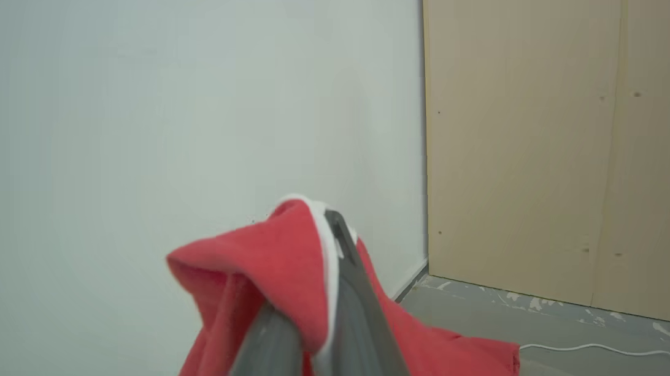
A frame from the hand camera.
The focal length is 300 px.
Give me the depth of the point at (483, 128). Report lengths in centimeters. Around 115.5 cm
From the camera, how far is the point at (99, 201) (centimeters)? Around 39.3 cm
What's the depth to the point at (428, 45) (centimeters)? Around 119.6 cm
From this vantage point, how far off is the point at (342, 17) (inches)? Around 32.4 in
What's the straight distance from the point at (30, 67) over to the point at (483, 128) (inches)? Around 48.8 in
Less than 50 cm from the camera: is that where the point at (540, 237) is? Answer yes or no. No
